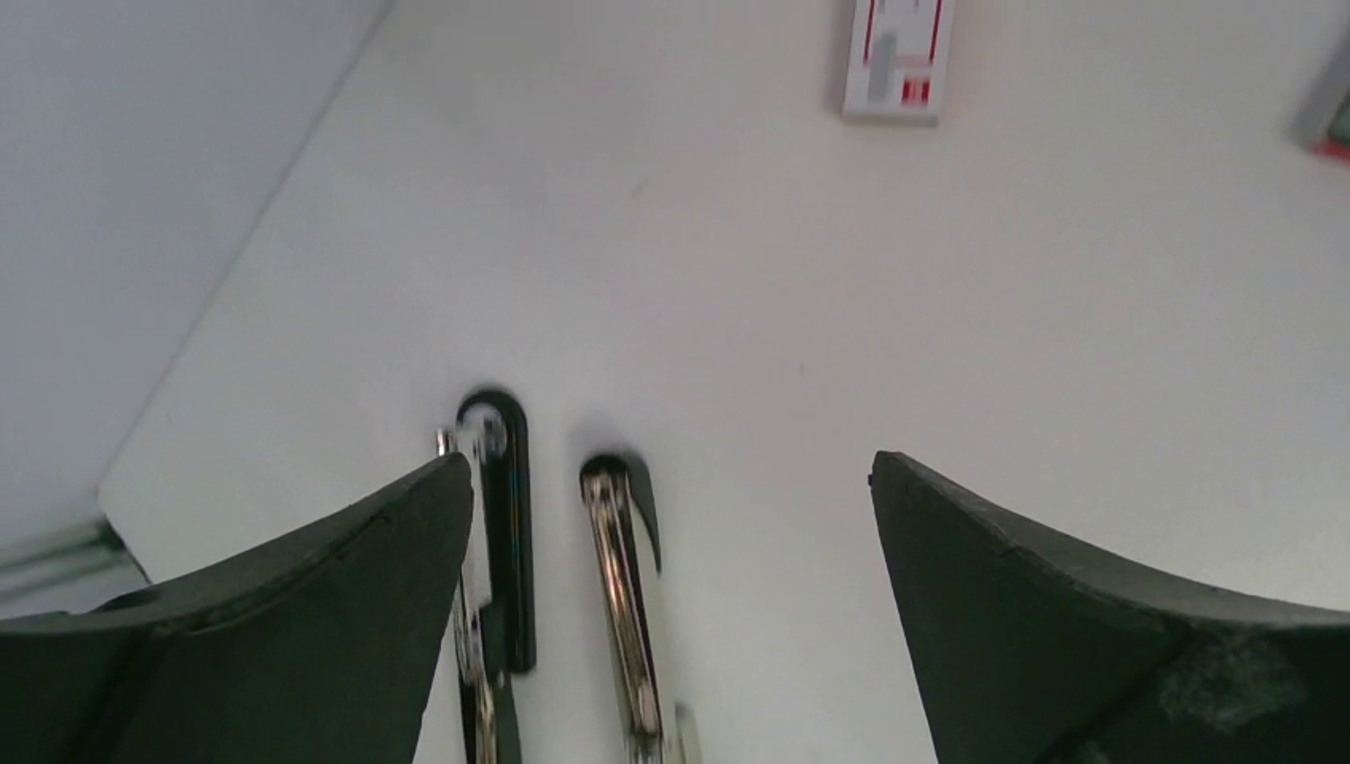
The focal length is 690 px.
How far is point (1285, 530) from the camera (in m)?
0.251
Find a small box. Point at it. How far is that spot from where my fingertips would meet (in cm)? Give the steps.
Where the fingertips would meet: at (670, 468), depth ≈ 14.9 cm
Small box: at (892, 88), depth ≈ 27.6 cm
Forward = object depth - fingertip depth = 27.6 - 14.9 = 12.7 cm
Right of the fingertips ≈ 8.7 cm
Down from the fingertips ≈ -13.8 cm
Straight-line distance = √(forward² + right² + down²) = √(12.7² + 8.7² + (-13.8)²) = 20.7 cm
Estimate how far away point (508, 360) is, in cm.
35.9
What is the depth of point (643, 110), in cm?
31.9
